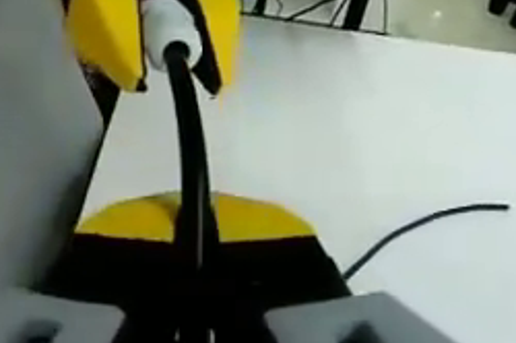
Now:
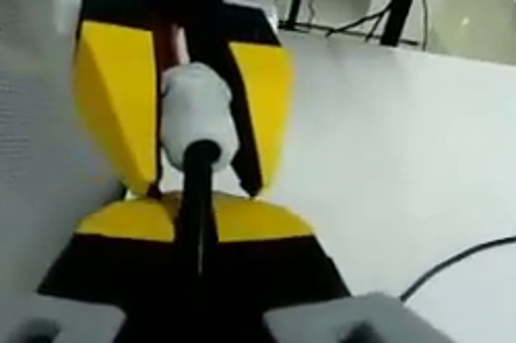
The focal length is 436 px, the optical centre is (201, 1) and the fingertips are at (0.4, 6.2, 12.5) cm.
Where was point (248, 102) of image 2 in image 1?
[208, 28]
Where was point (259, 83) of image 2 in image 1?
[215, 15]
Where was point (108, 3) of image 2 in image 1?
out of view
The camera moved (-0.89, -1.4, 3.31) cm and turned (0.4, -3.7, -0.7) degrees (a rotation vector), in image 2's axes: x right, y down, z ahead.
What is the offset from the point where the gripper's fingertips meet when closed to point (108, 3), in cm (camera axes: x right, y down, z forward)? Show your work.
In image 1: out of view, so can't triangulate
Depth by eye ≈ 14.2 cm
Right of the camera = (x - centre x) * depth / focal length = (108 - 201) * 14.2 / 436 = -3.0 cm
Down from the camera = (y - centre y) * depth / focal length = (3 - 1) * 14.2 / 436 = 0.1 cm
From the fingertips = (right, down, depth) - fingertips = (-3.0, 0.1, 14.2) - (0.4, 6.2, 12.5) = (-3.4, -6.1, 1.7) cm
Would closing now pinch that exact spot? no
